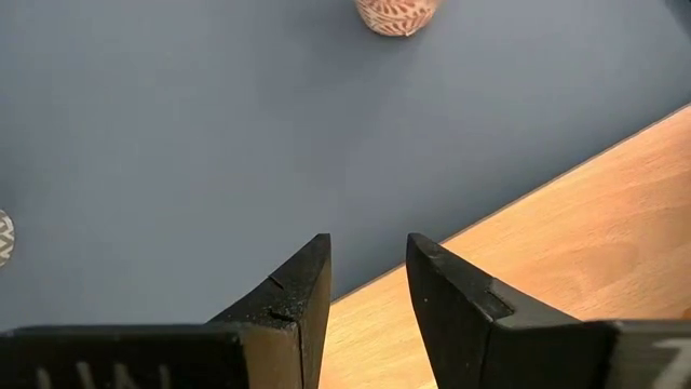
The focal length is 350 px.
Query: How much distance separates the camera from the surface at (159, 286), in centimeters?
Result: ~29.9 cm
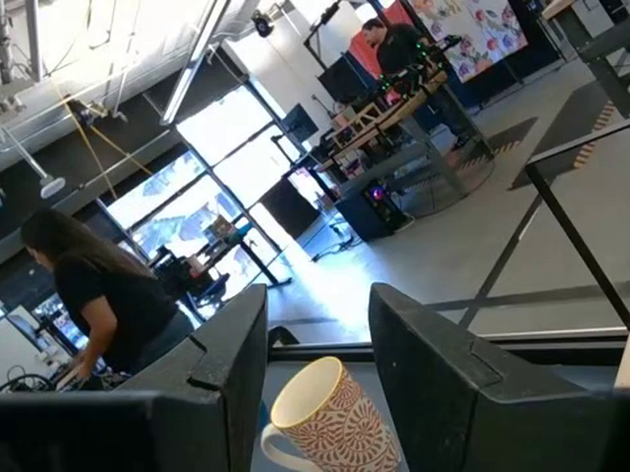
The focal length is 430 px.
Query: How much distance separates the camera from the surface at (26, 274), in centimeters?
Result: ~373.2 cm
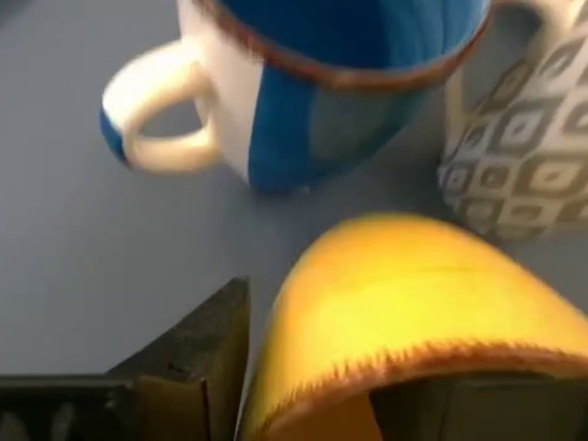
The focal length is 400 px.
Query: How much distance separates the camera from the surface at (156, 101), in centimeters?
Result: ~10.7 cm
